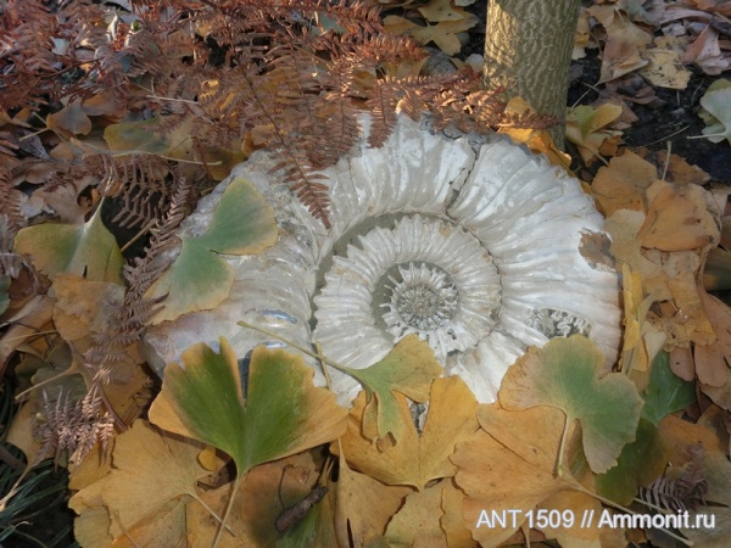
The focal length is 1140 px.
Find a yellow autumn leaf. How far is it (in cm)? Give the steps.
Position in the image: (144, 488)
Opposite edges: (89, 544), (190, 440)
Apparent size = sqrt((190 - 89)**2 + (544 - 440)**2) = 145 px
Physical size ~ 5.7 cm
Distance = focal length * physical size / apparent size = 1140 * 5.7 / 145 = 44.8 cm
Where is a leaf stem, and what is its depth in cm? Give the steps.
Position in the image: (299, 347)
Opposite edges: (236, 322), (353, 373)
Apparent size = sqrt((353 - 236)**2 + (373 - 322)**2) = 128 px
Physical size ~ 4.9 cm
Distance = focal length * physical size / apparent size = 1140 * 4.9 / 128 = 43.6 cm
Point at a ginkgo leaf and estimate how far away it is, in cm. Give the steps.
Position in the image: (250, 419)
Opposite edges: (162, 390), (345, 421)
Apparent size = sqrt((345 - 162)**2 + (421 - 390)**2) = 186 px
Physical size ~ 6.9 cm
Distance = focal length * physical size / apparent size = 1140 * 6.9 / 186 = 42.3 cm
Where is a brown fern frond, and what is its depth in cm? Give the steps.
Position in the image: (71, 426)
Opposite edges: (37, 437), (107, 413)
Apparent size = sqrt((107 - 37)**2 + (437 - 413)**2) = 74 px
Physical size ~ 2.9 cm
Distance = focal length * physical size / apparent size = 1140 * 2.9 / 74 = 44.7 cm
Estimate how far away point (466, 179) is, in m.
0.485
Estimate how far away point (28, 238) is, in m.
0.473
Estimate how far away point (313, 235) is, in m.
0.469
